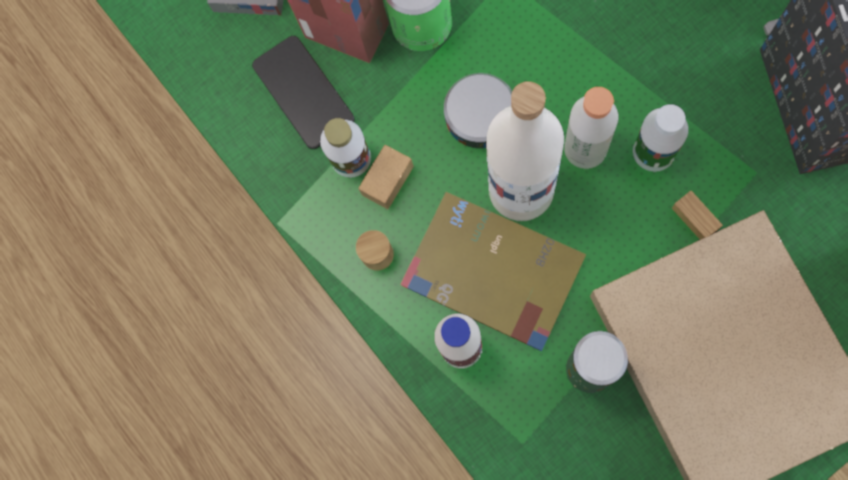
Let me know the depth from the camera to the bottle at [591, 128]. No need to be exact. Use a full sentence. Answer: In this image, the depth of the bottle at [591, 128] is roughly 1032 mm.
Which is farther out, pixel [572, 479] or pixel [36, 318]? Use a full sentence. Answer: In this photo, of pixel [572, 479] and pixel [36, 318], the more distant one is pixel [36, 318].
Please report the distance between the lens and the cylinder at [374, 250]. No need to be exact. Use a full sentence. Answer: Seen from the camera, the cylinder at [374, 250] lies at a depth of 1107 mm.
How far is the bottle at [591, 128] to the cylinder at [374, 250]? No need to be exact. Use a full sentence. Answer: From the bottle at [591, 128] to the cylinder at [374, 250] it is 277 mm.
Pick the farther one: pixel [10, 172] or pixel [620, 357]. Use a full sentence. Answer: From the camera's viewpoint, the farther of pixel [10, 172] and pixel [620, 357] is pixel [10, 172].
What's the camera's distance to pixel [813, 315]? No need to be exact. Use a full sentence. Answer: Along the camera's viewing axis, pixel [813, 315] is 1057 mm out.
